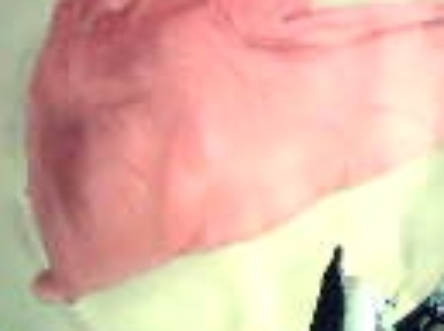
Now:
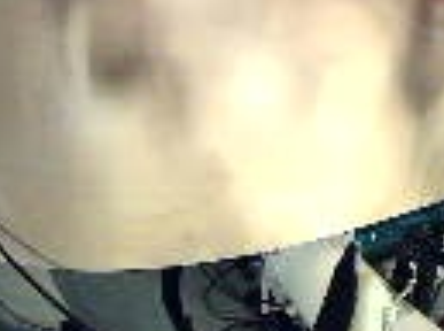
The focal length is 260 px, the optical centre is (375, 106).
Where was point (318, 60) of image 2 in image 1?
[229, 326]
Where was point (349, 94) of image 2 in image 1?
[263, 329]
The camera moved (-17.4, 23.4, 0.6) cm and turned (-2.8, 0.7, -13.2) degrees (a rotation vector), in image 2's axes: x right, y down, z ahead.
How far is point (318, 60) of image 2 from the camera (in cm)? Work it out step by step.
Same point in image 1: (229, 326)
Lens distortion: too large to triangulate
Estimated depth ~ 21.4 cm
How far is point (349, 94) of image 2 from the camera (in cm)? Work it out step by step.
Same point in image 1: (263, 329)
Lens distortion: too large to triangulate
Estimated depth ~ 24.4 cm
